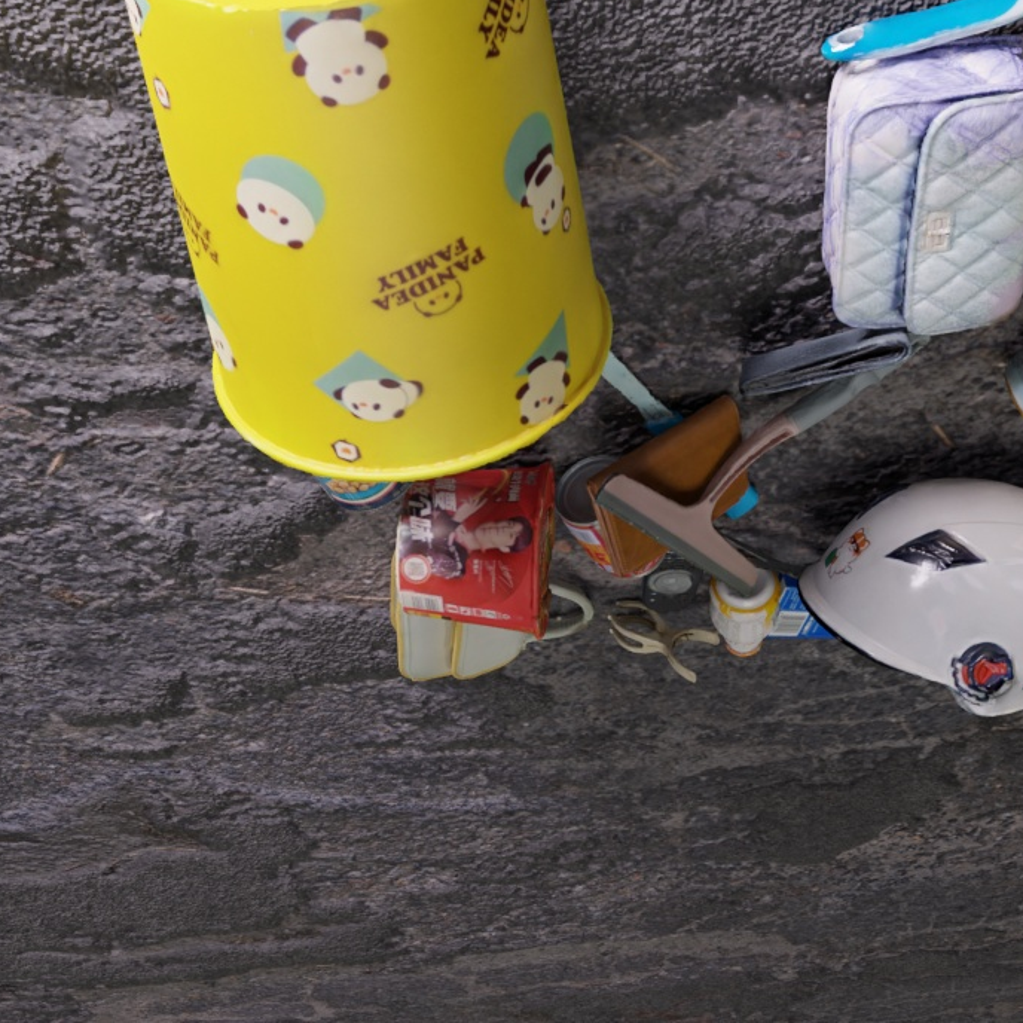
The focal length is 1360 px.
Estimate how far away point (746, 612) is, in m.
1.20
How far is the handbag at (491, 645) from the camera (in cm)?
118.7
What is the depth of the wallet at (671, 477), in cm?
104.2
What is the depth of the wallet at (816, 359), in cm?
95.3
